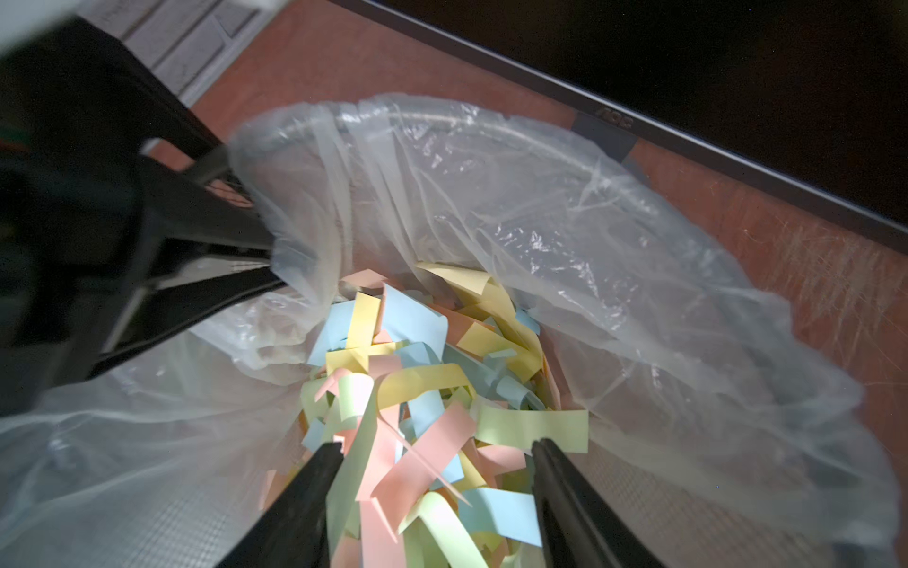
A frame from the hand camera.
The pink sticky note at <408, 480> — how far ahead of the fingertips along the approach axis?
Roughly 3.9 centimetres.

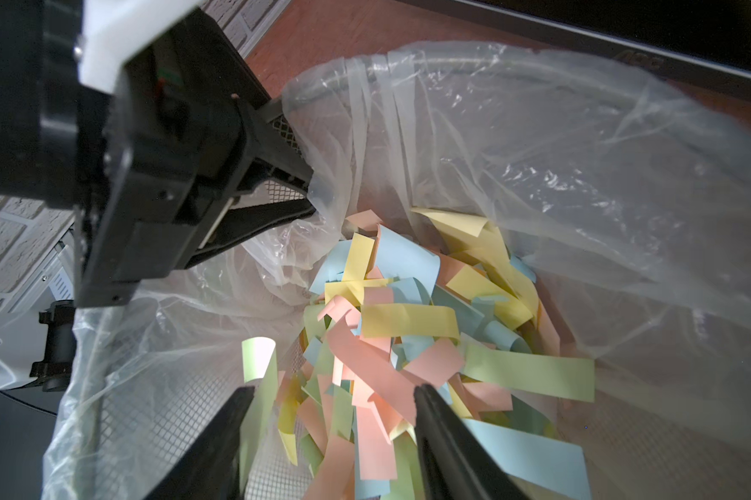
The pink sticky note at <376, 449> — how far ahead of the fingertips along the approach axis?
Roughly 2.6 centimetres.

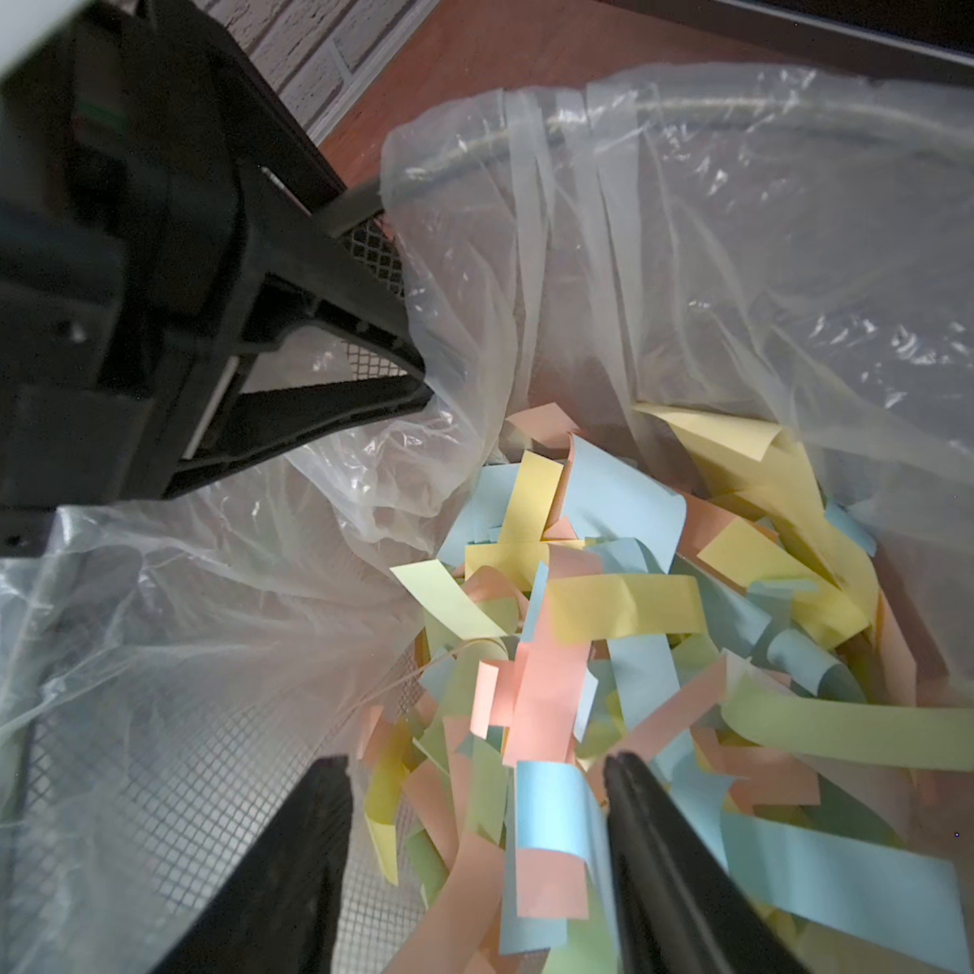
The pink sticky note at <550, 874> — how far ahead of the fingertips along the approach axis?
Roughly 2.6 centimetres.

